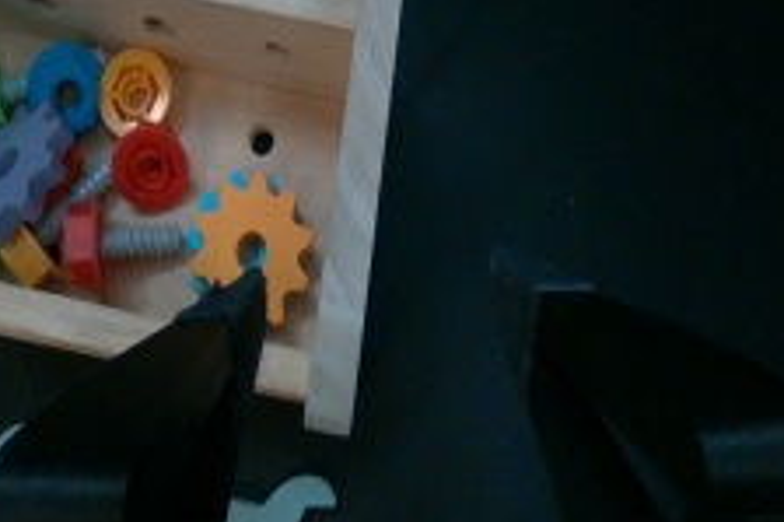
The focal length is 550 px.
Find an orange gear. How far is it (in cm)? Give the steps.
Location: (246, 236)
Endpoints: (206, 211), (302, 269)
Size in the image = √((302 - 206)² + (269 - 211)²) = 112 px
Real size ≈ 4.9 cm
Depth = focal length · real size / size in the image = 550 · 4.9 / 112 = 24.1 cm
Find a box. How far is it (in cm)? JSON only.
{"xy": [369, 124], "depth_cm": 16.5}
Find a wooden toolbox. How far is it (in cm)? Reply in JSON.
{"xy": [369, 89], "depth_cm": 16.6}
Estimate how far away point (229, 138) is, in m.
0.27
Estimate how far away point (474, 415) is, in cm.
26.3
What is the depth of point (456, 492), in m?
0.26
